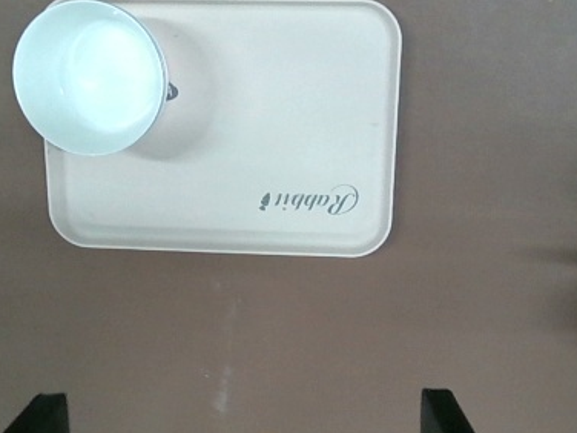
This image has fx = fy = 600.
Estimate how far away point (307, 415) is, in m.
0.574
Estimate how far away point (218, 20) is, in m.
0.500
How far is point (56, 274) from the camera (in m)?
0.559
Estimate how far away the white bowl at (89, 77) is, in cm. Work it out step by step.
Actual span ≈ 11.7 cm
Edge pixels: (36, 129), (140, 25)
Span in the image = √((140 − 36)² + (129 − 25)²) = 147 px
Distance = focal length × actual span ÷ span in the image = 600 × 11.7 ÷ 147 = 47.8 cm
